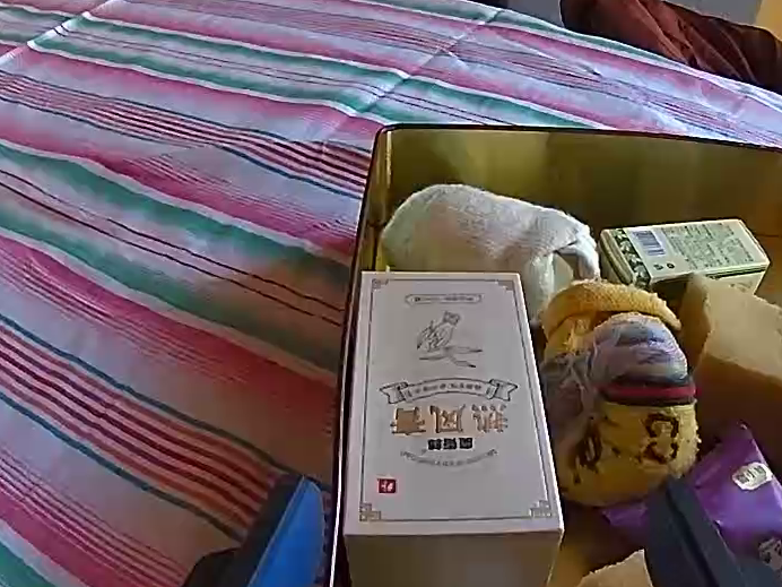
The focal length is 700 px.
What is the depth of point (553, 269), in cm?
24.7
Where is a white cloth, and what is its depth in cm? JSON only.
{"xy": [450, 227], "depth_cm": 25.6}
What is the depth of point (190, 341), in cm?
25.3
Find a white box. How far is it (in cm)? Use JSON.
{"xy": [450, 529], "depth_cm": 15.0}
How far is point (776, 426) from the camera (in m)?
0.220
